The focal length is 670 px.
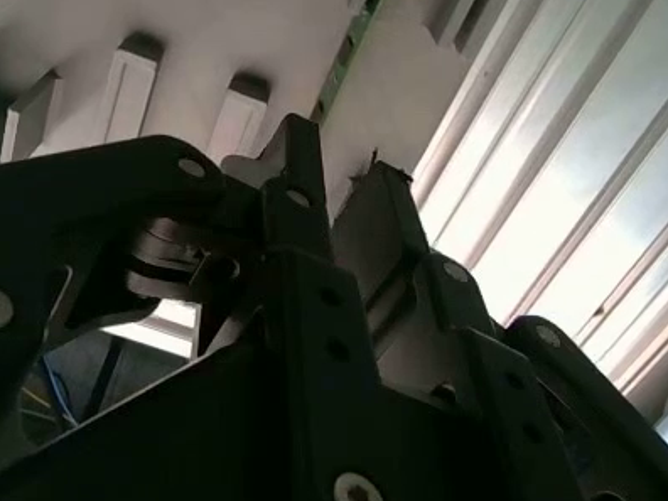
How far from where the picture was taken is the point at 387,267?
131mm

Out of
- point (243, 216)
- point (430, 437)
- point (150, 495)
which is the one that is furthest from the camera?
point (243, 216)

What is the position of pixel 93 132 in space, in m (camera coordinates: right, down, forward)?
(-0.107, -0.052, 0.289)

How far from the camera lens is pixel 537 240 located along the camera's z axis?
0.33m

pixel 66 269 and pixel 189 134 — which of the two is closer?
pixel 66 269

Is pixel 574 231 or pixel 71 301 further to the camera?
pixel 574 231

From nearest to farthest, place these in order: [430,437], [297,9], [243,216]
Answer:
[430,437] → [243,216] → [297,9]

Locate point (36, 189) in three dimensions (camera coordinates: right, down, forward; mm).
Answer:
(-41, -8, 89)

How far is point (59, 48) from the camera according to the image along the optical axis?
0.872 ft

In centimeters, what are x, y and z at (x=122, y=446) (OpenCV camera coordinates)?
(-2.2, 2.0, 6.8)

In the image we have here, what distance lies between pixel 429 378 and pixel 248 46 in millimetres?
196

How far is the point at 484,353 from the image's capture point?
0.10 metres

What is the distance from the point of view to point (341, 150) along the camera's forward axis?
29.4 cm

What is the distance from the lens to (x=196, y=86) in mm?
276

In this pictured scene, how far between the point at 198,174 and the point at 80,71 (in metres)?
0.19

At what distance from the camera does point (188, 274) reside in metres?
0.11

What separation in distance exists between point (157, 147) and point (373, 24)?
17.2 centimetres

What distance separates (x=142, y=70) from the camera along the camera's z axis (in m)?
0.26

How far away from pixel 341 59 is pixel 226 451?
0.721 ft

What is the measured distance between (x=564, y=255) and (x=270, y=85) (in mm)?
168

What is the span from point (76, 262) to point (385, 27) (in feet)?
0.66

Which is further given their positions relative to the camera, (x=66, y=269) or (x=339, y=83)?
(x=339, y=83)

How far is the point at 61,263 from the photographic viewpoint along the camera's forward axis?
89 mm
